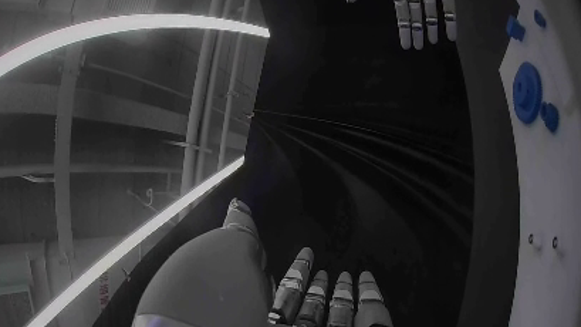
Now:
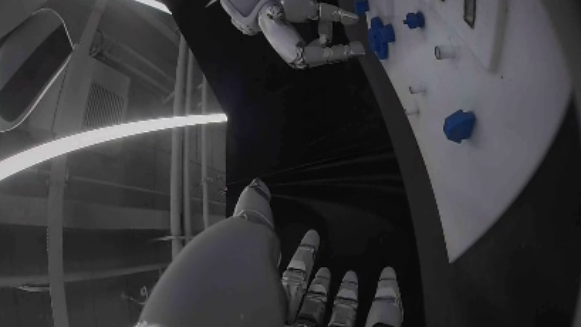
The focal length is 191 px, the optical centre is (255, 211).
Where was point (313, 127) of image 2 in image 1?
[366, 87]
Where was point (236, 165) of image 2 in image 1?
[270, 92]
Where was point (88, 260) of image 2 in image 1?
[97, 153]
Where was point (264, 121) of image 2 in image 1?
[312, 56]
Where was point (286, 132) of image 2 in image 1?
[334, 79]
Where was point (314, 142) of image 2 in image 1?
[363, 105]
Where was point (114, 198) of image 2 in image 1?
[131, 91]
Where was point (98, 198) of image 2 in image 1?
[114, 89]
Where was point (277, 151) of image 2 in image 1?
[320, 95]
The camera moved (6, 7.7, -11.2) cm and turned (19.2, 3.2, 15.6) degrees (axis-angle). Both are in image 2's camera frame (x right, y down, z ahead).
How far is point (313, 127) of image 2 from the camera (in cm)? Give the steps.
In image 1: (366, 87)
Lens distortion: too large to triangulate
Depth by eye ~ 119.9 cm
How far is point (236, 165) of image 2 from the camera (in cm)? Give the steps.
In image 1: (270, 92)
Lens distortion: too large to triangulate
Depth by eye ~ 150.7 cm
